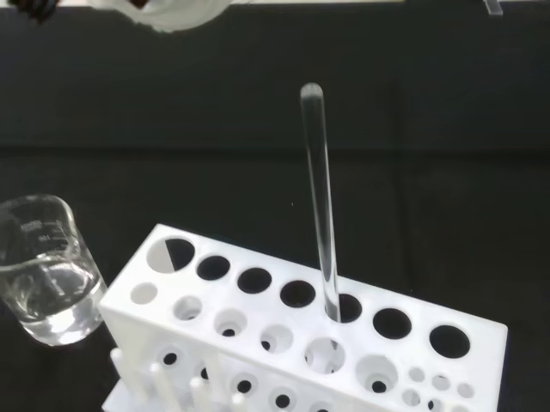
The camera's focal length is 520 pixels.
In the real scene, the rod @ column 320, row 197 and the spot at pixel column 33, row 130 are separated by 0.47 metres, point to point.
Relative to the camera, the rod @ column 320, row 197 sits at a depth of 0.22 metres.
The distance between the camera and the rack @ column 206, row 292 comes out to 0.32 metres.
